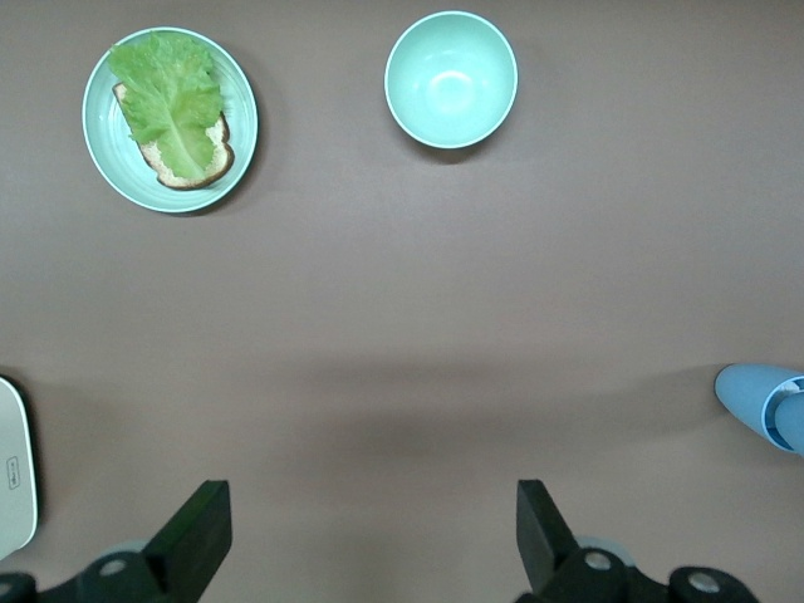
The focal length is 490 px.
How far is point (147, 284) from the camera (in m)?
0.587
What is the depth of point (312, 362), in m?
0.589
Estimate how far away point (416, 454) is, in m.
0.597
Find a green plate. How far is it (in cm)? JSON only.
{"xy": [118, 160], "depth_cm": 55.8}
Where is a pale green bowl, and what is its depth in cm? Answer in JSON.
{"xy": [450, 69], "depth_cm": 53.2}
